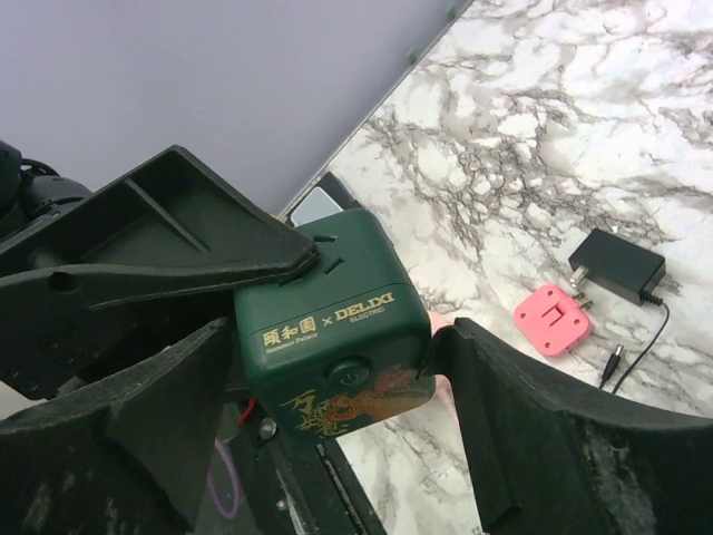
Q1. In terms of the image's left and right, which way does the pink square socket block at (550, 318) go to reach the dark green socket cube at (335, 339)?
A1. Left.

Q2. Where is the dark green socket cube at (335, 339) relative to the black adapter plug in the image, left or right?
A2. Left.

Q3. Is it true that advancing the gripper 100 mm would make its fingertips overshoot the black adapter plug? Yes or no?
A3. No.

